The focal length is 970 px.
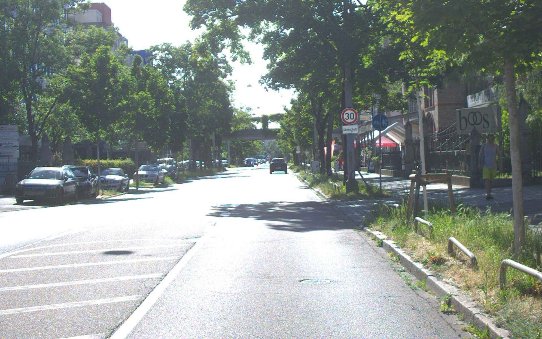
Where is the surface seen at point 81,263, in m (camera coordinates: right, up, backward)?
(-2.54, -1.31, -13.08)

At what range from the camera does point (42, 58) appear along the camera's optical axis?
2551 inches

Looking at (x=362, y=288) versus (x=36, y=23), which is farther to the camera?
(x=36, y=23)

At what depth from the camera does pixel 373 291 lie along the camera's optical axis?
10.6 metres

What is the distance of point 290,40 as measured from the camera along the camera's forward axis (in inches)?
1593

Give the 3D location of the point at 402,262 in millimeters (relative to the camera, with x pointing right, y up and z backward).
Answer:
(1826, -1312, -13245)

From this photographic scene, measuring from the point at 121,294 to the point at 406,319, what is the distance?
318 cm

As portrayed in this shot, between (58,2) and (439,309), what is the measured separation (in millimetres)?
58200

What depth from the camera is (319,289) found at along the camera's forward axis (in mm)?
10666

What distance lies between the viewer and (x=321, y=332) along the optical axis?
813cm

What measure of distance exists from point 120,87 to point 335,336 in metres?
42.0

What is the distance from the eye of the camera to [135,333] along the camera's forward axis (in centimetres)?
806

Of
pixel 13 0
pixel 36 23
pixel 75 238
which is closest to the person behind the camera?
pixel 75 238

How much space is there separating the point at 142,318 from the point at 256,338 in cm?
140

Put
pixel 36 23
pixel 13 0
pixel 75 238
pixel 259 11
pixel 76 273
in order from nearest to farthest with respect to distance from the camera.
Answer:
pixel 76 273 → pixel 75 238 → pixel 259 11 → pixel 13 0 → pixel 36 23

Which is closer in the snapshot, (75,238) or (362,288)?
(362,288)

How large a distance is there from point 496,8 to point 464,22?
70 cm

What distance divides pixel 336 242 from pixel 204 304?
680 centimetres

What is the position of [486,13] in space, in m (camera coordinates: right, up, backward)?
(2.26, 1.57, -10.04)

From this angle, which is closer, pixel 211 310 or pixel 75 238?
pixel 211 310

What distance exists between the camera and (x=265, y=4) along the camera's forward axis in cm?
3454

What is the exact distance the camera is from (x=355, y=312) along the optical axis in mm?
9185

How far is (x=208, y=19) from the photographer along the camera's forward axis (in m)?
36.5
